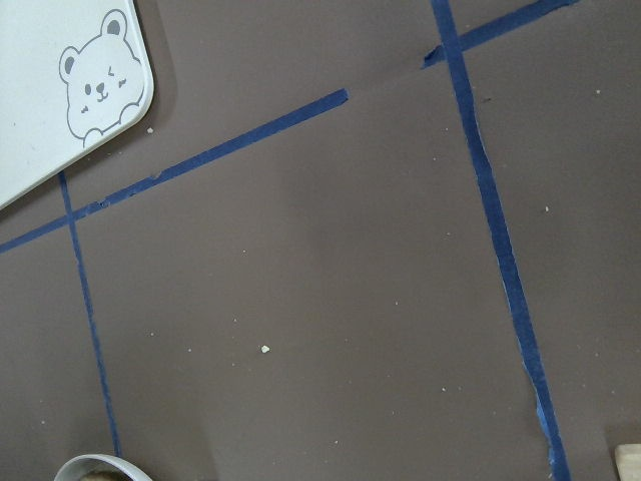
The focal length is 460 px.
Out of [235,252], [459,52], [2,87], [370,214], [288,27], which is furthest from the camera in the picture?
[2,87]

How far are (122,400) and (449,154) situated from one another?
1.243ft

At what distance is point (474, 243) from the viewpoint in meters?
0.281

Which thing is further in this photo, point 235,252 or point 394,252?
point 235,252

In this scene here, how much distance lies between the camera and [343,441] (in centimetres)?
33.3

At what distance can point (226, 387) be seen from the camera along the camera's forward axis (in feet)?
1.256

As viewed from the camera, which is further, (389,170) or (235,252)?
(235,252)

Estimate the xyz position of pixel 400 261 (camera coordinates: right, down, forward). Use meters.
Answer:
(0.051, 0.014, 0.304)

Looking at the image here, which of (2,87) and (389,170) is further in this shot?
(2,87)

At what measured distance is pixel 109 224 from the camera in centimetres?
44.2

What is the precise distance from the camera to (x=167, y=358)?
0.414 metres

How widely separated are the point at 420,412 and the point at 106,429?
33.1 cm

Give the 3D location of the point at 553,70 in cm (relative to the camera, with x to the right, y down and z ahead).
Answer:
(12.8, -9.3, 25.5)

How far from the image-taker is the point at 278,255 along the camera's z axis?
1.150 ft

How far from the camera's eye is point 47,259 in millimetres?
495

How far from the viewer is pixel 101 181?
1.458 ft

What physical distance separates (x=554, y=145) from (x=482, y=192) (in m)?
0.046

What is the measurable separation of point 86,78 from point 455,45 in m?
0.349

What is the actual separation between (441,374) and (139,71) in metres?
0.350

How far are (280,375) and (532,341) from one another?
0.598ft

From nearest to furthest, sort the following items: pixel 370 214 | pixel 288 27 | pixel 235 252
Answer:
pixel 370 214, pixel 288 27, pixel 235 252

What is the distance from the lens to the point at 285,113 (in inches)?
13.38

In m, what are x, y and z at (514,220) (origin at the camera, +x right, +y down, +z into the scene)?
(0.112, -0.010, 0.269)
